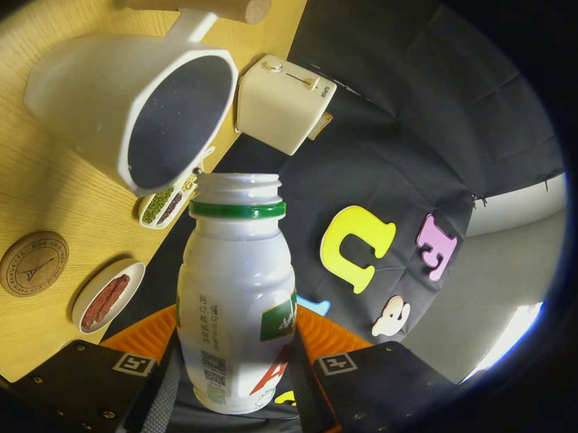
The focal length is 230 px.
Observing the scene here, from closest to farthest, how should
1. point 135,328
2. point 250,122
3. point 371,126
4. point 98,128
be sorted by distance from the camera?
1. point 98,128
2. point 135,328
3. point 250,122
4. point 371,126

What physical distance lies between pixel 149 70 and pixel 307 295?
833 mm

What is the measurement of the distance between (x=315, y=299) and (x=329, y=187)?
478 millimetres

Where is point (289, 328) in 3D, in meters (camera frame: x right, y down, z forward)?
(0.003, 0.060, 0.094)

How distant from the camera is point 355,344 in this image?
90 millimetres

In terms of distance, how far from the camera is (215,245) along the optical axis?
0.260ft

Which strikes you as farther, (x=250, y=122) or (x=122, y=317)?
(x=122, y=317)

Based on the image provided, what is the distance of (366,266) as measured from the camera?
34.90 inches

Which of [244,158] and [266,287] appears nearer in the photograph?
[266,287]

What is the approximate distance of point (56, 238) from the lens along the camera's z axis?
13.0cm

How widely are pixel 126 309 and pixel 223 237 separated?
2.560 ft

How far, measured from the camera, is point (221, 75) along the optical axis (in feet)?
0.293

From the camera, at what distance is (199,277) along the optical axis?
0.078m

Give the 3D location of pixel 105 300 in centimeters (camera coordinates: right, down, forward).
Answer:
(-31.0, 17.7, 27.5)

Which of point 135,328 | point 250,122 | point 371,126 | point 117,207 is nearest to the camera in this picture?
point 135,328

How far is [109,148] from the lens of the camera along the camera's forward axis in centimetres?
5.5

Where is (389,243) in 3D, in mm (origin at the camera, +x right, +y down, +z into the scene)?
(454, 133, 941)

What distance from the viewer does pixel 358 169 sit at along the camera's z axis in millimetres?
906

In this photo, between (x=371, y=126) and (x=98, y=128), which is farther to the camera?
(x=371, y=126)

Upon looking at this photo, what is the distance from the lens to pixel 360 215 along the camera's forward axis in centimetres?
89.2

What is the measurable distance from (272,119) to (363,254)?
69.9 cm

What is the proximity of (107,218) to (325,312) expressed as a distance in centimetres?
81.1

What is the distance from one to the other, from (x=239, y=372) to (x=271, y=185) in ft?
0.317
